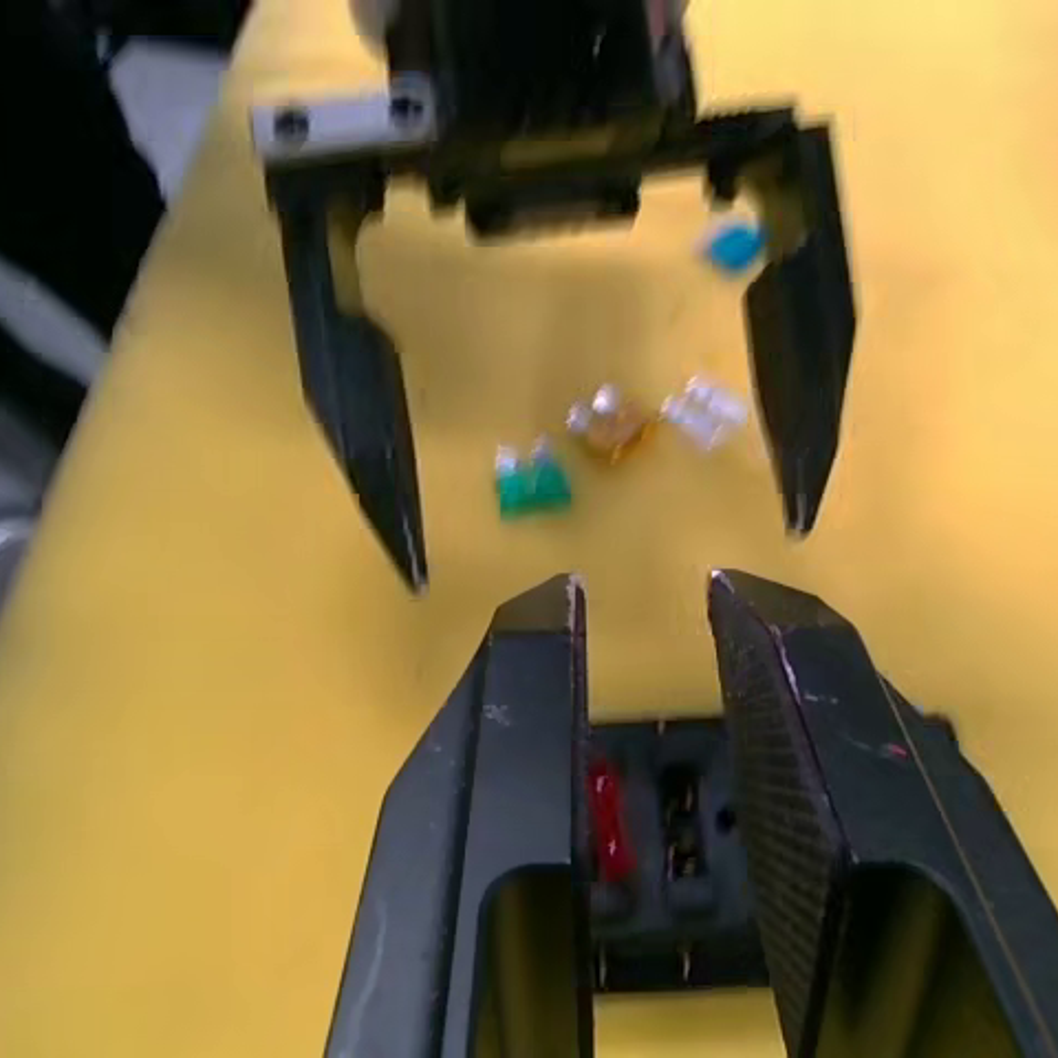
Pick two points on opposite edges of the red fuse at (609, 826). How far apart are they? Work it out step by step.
True size ≈ 2.1 cm
Edge pixels: (599, 760), (619, 882)
Size in the image = √((619 - 599)² + (882 - 760)²) = 124 px
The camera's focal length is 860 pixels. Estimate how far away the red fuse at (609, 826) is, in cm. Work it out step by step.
Distance from the camera = focal length · true size / size in the image = 860 · 2.1 / 124 = 14.6 cm
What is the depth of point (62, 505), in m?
0.208
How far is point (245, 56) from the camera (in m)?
0.302
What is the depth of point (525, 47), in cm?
13.3
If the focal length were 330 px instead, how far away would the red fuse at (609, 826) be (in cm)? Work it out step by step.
Distance from the camera = focal length · true size / size in the image = 330 · 2.1 / 124 = 5.6 cm
